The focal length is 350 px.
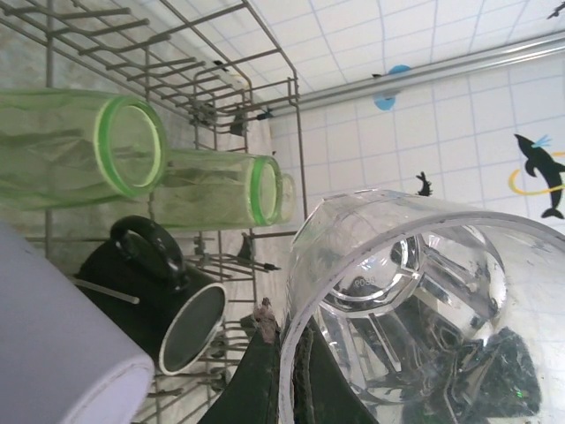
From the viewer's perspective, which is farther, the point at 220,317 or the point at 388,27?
the point at 388,27

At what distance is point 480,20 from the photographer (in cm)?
60.1

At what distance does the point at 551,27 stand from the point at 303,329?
0.853 metres

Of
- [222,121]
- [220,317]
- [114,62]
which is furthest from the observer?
[222,121]

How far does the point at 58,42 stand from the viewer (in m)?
0.322

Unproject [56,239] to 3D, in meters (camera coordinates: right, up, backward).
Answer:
(-0.182, -0.021, -0.277)

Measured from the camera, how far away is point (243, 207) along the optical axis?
0.272m

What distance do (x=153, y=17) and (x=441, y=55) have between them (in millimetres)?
566

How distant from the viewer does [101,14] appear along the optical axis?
35.9 cm

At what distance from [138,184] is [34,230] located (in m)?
0.104

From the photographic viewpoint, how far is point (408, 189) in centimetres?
78.5

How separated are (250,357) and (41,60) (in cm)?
35.7

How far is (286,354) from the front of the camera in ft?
0.251

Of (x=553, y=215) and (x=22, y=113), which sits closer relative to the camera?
(x=22, y=113)

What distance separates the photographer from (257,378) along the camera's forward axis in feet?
0.207

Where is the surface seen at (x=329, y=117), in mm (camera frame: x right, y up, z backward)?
(118, 237, -849)

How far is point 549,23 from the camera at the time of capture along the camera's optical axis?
63.4cm

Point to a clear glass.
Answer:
(415, 299)
